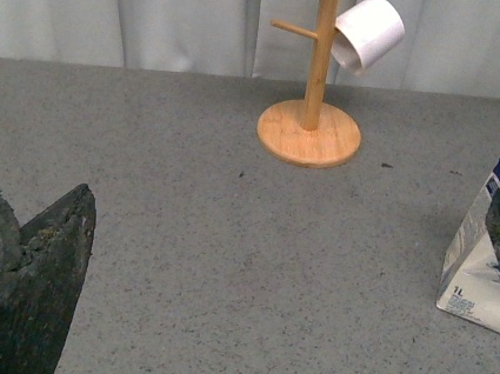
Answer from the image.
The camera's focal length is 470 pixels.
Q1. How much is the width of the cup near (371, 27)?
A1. 0.061 m.

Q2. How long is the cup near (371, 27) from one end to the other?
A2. 0.090 m.

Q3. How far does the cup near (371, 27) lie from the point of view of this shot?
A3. 0.511 m.

